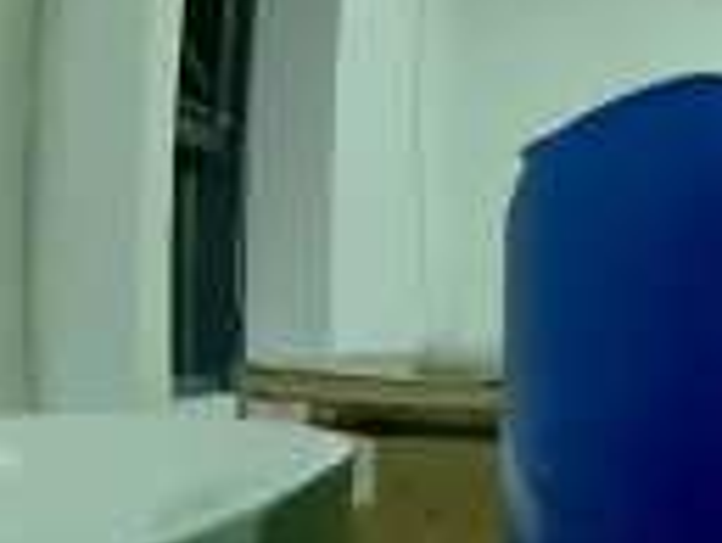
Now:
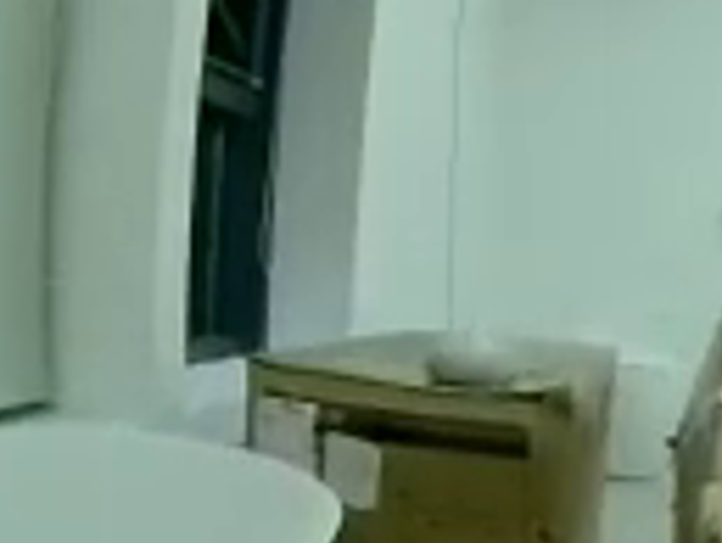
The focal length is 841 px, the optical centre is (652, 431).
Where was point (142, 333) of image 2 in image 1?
[125, 353]
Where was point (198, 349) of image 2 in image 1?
[182, 385]
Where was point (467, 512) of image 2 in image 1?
[463, 501]
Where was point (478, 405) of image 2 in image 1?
[467, 392]
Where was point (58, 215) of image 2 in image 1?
[38, 241]
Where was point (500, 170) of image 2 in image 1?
[465, 210]
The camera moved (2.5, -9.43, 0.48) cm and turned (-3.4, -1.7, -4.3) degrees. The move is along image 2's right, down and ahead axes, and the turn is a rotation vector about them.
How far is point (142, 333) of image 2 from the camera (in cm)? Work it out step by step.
In image 1: (125, 353)
Lens distortion: too large to triangulate
Depth by eye ≈ 112.4 cm
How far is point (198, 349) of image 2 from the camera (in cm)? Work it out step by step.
In image 1: (182, 385)
Lens distortion: too large to triangulate
Depth by eye ≈ 177.2 cm
